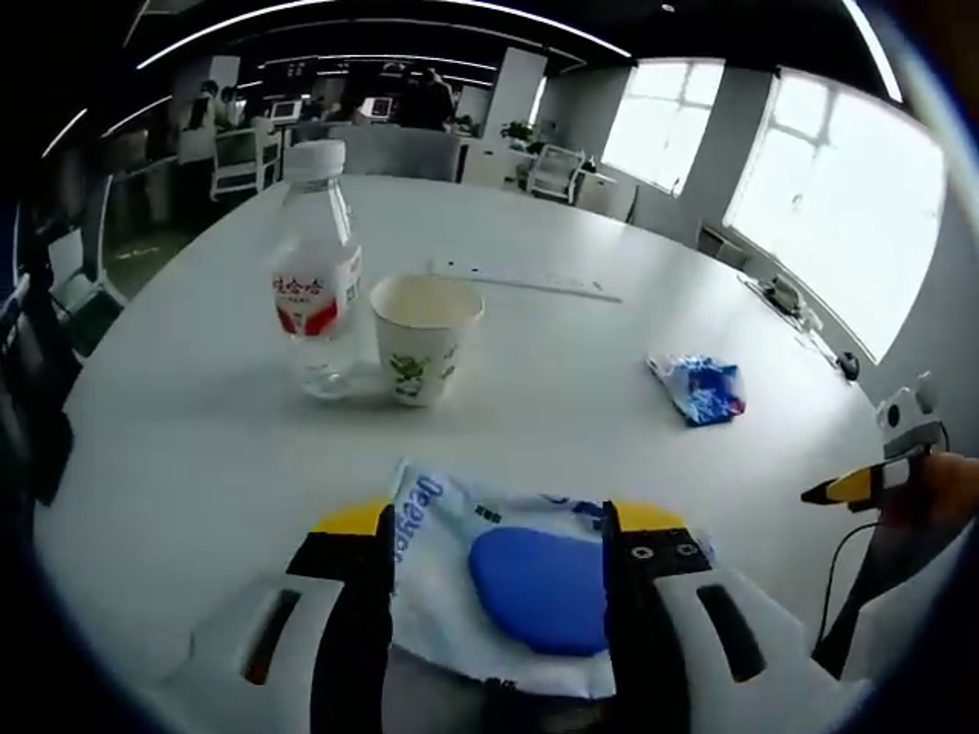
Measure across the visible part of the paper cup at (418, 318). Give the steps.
Physical size ≈ 8.3 cm
Edge pixels: (387, 380), (440, 276)
Size in the image = sqrt((440 - 387)^2 + (380 - 276)^2) = 117 px
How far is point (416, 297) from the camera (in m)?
0.222
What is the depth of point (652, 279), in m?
0.608
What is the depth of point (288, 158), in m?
0.113
